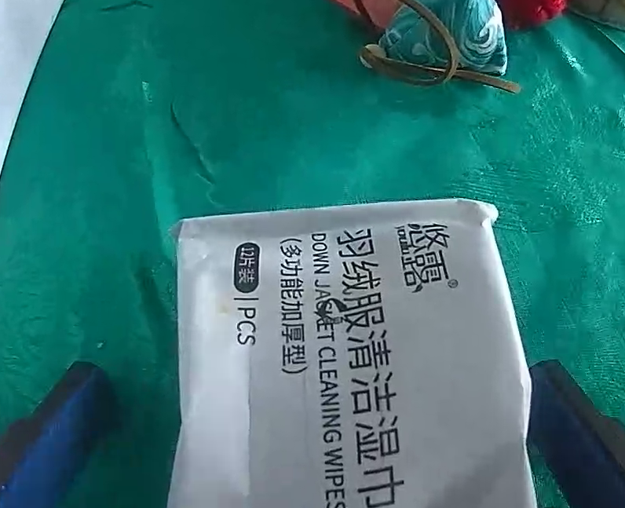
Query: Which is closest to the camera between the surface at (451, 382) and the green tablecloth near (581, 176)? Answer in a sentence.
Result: In the depth comparison of the surface at (451, 382) and the green tablecloth near (581, 176), the closer one is the surface at (451, 382).
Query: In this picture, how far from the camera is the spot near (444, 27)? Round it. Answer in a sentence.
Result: The depth at the spot near (444, 27) is 6 in.
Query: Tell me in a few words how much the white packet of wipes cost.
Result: Can't tell from the photo
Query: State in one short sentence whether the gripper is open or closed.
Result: The gripper is open.
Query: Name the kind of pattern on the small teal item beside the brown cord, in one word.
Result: Swirls
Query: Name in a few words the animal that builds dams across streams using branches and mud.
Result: The beaver
